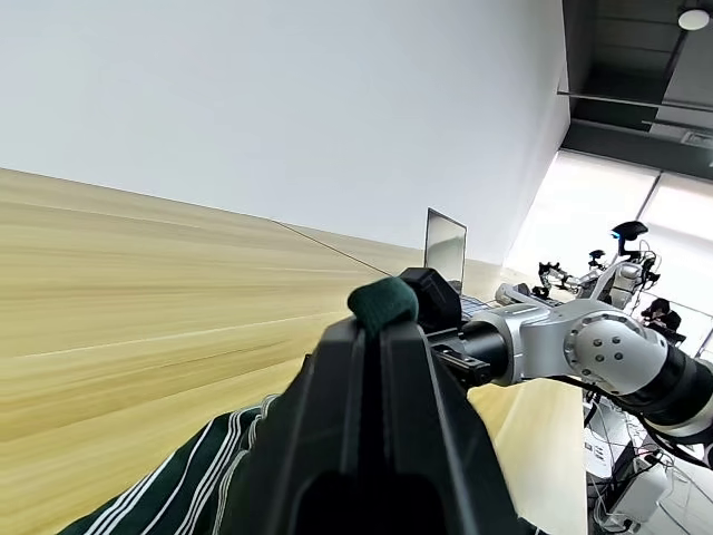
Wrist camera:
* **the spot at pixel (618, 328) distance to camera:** 0.247 m
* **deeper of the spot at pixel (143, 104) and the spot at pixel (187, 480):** the spot at pixel (143, 104)
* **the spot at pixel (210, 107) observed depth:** 0.779 m
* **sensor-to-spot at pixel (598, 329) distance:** 0.250 m
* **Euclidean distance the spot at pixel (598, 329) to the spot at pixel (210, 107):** 0.870 m
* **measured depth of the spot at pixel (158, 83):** 0.683 m
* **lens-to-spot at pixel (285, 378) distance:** 0.337 m
